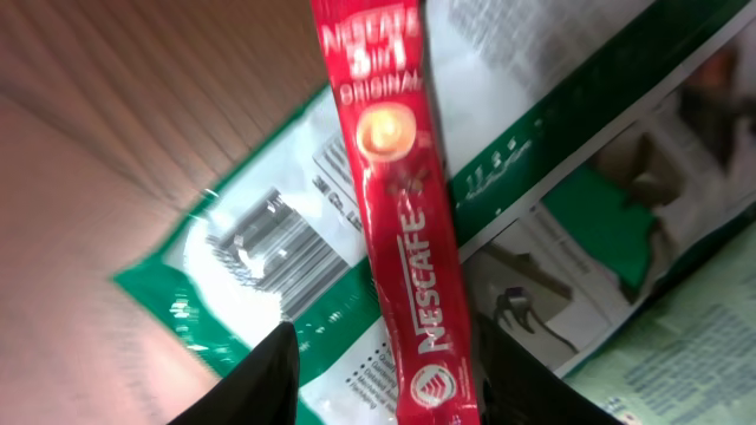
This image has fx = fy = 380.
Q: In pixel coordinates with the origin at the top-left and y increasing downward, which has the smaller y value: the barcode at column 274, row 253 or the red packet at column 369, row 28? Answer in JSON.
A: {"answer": "the red packet"}
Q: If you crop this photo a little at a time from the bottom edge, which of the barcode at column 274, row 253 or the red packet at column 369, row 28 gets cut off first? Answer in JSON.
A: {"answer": "the barcode"}
